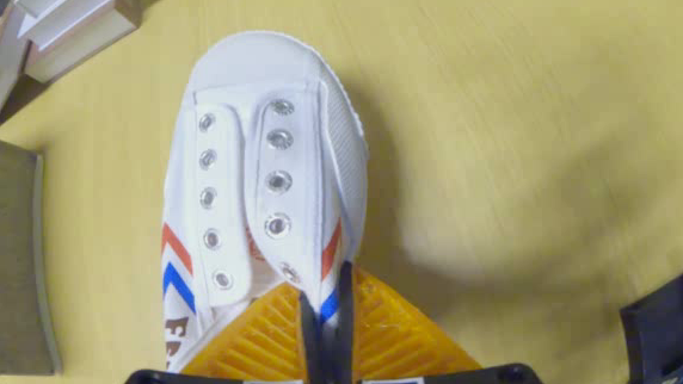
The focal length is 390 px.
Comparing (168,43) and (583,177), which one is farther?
(168,43)

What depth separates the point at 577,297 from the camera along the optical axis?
20.1 centimetres

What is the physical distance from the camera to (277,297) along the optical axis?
0.13 m

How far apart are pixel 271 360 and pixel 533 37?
0.911 feet

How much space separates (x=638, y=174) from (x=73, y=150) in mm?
487

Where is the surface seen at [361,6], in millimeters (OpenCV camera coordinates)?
(17, -170, 283)

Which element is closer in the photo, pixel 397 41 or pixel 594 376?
pixel 594 376

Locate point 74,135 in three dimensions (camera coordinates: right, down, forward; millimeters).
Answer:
(-278, -55, 338)

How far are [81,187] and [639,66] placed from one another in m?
0.49

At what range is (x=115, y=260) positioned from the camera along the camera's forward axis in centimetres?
28.8

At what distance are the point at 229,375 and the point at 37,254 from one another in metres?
0.35

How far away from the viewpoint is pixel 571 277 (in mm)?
205

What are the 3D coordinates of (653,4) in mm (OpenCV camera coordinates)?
(267, -161, 211)

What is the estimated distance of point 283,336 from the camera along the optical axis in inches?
4.39

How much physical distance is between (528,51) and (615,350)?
245 mm

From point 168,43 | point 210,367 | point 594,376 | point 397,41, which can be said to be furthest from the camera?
point 168,43

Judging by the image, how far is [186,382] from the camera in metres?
0.08

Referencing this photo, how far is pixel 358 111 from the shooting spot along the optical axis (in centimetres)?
26.5

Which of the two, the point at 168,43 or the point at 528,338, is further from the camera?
the point at 168,43

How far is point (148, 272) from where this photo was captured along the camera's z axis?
278 mm

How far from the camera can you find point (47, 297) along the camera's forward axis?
29.6cm

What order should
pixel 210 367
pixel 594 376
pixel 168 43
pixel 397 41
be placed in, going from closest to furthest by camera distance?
pixel 210 367, pixel 594 376, pixel 397 41, pixel 168 43

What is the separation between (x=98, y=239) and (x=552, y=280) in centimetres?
34.9
